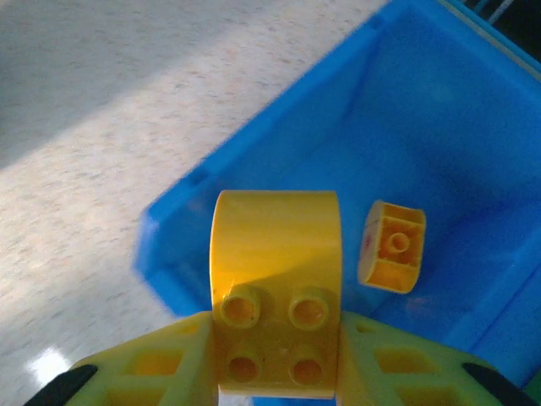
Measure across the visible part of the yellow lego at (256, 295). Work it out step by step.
Actual size ≈ 3.2 cm
Opposite edges: (210, 295), (341, 295)
Apparent size = 341 - 210 = 131 px
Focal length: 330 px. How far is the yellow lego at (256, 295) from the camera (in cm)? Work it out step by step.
Depth = focal length * actual size / apparent size = 330 * 3.2 / 131 = 8.1 cm
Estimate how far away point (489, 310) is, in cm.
15.4
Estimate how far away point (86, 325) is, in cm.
25.2
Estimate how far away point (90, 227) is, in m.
0.270
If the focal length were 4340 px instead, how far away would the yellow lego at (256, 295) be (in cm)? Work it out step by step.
Depth = focal length * actual size / apparent size = 4340 * 3.2 / 131 = 106.0 cm
